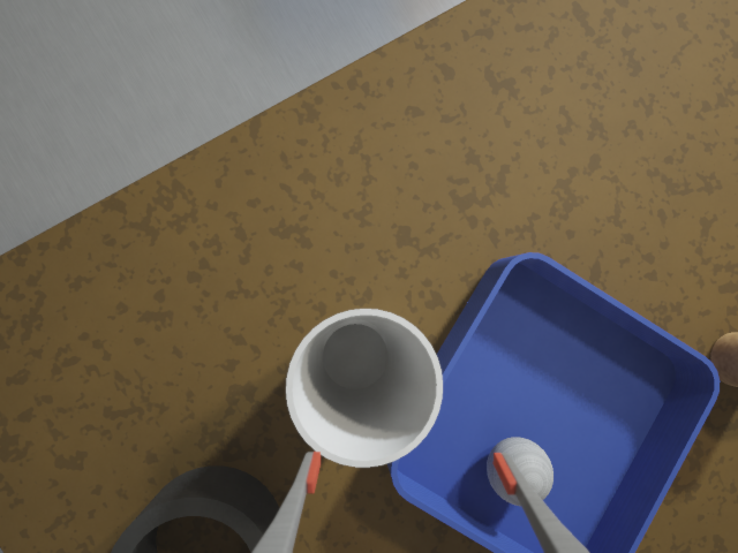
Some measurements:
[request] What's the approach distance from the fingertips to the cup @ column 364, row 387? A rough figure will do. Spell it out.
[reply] seventeen centimetres
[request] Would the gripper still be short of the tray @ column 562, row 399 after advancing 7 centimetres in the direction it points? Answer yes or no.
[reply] yes
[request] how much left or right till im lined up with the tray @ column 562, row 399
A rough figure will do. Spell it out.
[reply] thirteen centimetres right
